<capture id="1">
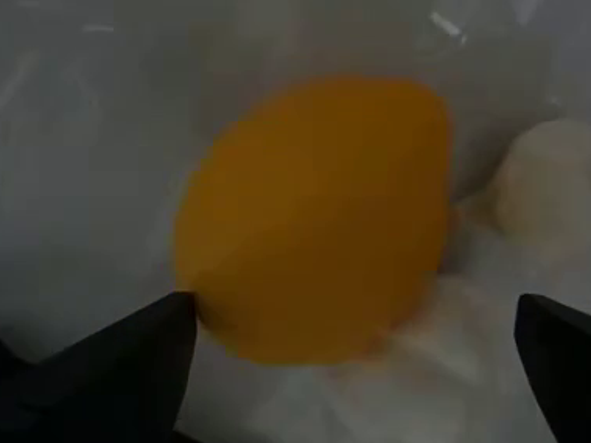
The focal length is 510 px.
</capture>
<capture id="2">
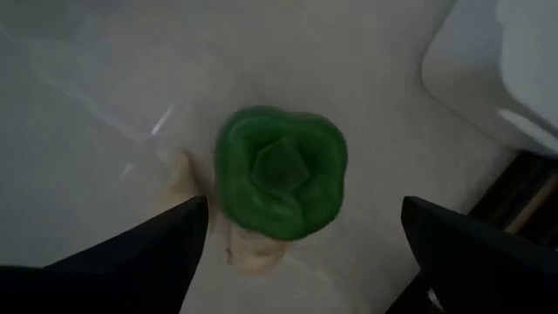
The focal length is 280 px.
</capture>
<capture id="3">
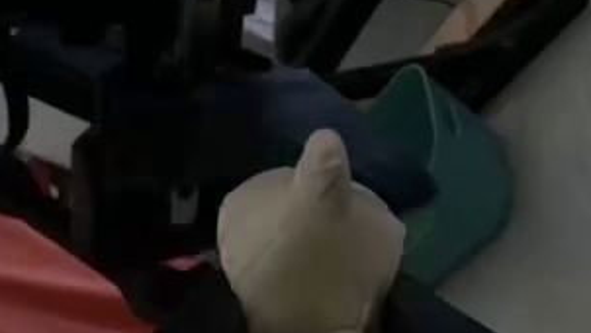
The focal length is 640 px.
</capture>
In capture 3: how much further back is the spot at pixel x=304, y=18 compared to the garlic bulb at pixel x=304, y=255 836 millimetres.
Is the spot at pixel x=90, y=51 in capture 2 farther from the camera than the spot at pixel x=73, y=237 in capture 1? Yes.
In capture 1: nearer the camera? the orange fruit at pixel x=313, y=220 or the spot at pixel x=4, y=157 The orange fruit at pixel x=313, y=220.
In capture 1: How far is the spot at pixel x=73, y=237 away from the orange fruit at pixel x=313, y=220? 93 millimetres.
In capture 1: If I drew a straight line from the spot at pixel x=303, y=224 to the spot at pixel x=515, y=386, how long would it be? 120 millimetres.
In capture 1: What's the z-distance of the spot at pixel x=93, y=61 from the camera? 135 millimetres.
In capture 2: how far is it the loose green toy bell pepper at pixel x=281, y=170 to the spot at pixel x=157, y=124 114 millimetres.
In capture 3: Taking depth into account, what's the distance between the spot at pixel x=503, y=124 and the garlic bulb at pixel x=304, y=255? 440 millimetres.
